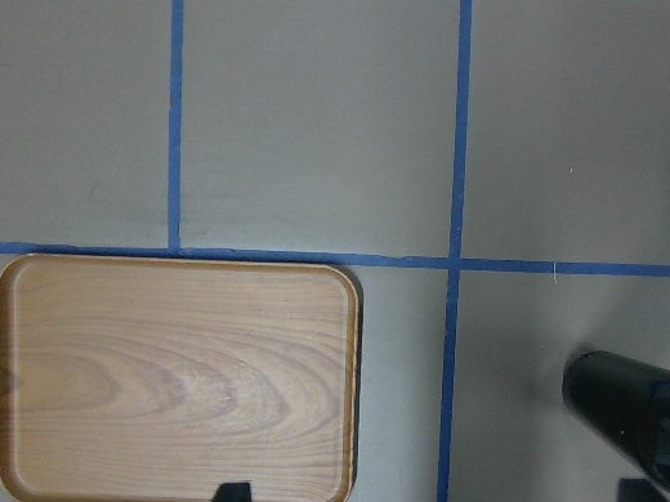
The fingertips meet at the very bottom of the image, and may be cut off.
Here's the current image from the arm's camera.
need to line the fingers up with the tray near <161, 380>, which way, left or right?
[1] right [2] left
2
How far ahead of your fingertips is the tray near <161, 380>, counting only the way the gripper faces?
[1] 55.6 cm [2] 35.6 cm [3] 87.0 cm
2
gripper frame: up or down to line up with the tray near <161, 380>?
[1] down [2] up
1
